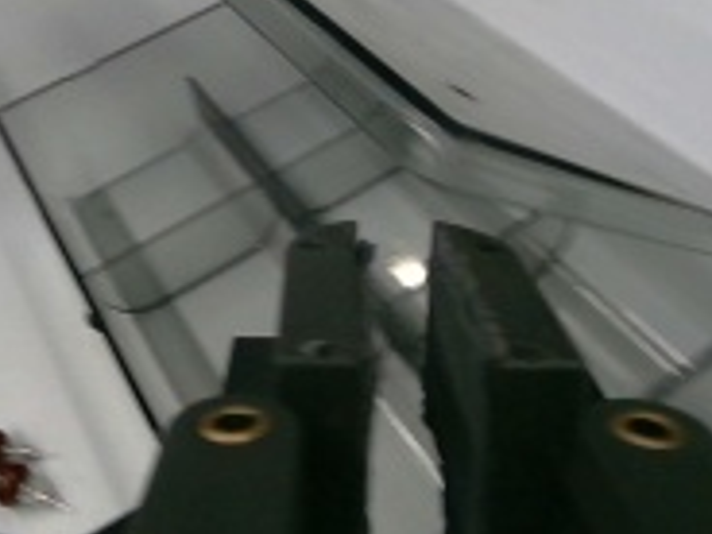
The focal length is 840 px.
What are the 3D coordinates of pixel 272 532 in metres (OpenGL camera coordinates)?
(-0.006, -0.017, -0.056)

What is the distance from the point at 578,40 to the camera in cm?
29.9

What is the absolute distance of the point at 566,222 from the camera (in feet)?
0.78

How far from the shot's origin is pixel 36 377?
0.24 meters

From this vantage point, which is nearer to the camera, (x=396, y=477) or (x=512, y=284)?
(x=512, y=284)

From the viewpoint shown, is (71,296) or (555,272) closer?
(555,272)

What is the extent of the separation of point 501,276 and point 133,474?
0.15m

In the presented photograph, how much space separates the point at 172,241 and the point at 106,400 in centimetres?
5.4

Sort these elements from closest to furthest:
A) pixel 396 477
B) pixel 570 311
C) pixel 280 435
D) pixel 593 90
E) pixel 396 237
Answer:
pixel 280 435 < pixel 396 477 < pixel 570 311 < pixel 396 237 < pixel 593 90

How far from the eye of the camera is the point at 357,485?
0.07 metres

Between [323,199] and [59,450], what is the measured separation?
10.5 cm

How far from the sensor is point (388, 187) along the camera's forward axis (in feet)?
0.86

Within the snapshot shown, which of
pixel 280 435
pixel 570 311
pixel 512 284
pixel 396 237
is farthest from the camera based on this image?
pixel 396 237

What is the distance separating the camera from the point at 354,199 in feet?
0.85

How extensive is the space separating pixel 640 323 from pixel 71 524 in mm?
152

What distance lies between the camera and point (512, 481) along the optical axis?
0.241 feet

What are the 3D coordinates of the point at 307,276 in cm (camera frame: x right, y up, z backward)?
(-0.5, -0.1, -9.0)

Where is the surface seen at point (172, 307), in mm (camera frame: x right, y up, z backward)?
(-54, -12, -245)

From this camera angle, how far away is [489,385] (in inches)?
2.84

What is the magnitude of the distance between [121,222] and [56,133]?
3.5cm

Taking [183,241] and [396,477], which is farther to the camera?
[183,241]

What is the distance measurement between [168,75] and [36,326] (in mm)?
89

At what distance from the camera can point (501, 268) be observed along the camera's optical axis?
0.299ft
